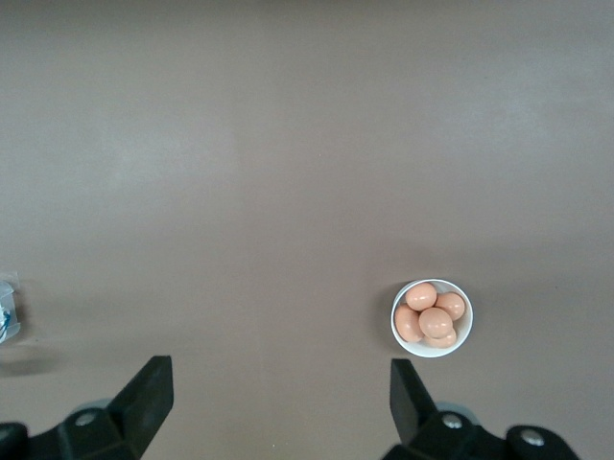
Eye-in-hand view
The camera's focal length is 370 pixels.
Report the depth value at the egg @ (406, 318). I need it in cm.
54.0 centimeters

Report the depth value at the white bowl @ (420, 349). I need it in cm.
54.1 centimeters

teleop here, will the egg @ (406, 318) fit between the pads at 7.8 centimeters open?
yes

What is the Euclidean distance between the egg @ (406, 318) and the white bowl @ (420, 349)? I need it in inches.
2.0 inches

